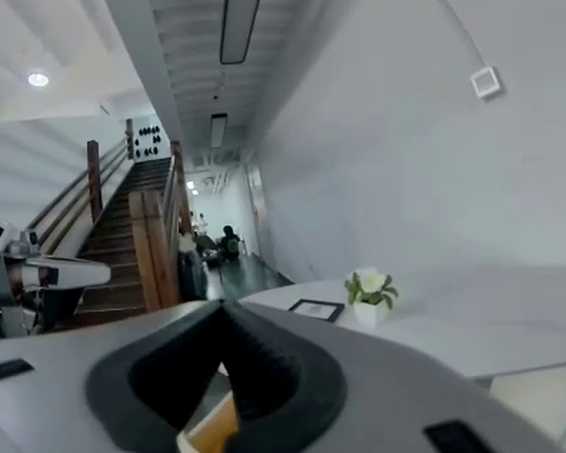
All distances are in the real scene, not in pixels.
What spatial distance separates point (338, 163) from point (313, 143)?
0.35 meters

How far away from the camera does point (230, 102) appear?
2.52 m

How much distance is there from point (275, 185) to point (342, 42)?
6.331 feet

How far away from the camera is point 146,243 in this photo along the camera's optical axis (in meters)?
1.00

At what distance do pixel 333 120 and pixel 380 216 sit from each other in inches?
28.21

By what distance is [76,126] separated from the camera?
1.98 metres

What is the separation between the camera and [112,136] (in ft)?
10.86

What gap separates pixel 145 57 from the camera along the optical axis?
108.1cm

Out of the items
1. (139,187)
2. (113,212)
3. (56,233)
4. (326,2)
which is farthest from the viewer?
(139,187)

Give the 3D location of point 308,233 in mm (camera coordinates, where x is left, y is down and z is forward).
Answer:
(-252, 73, 2221)

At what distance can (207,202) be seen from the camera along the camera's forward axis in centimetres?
435.3

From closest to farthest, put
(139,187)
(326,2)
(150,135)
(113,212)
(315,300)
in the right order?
1. (315,300)
2. (326,2)
3. (113,212)
4. (139,187)
5. (150,135)

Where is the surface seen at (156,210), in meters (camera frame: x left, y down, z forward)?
(0.666, -0.069, 1.008)

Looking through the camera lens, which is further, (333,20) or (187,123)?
(187,123)

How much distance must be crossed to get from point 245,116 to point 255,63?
1.22 meters

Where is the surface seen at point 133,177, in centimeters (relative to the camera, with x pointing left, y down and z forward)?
(302.0, -93.8, 359.8)

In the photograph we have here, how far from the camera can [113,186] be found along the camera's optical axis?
121.77 inches

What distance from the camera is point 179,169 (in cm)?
280.1

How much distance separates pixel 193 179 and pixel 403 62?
4.21m

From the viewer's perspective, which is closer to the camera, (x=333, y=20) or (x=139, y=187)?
(x=333, y=20)

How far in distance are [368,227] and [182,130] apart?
295.2 cm

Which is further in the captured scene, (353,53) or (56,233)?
(56,233)

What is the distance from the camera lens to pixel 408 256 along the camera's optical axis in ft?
3.70
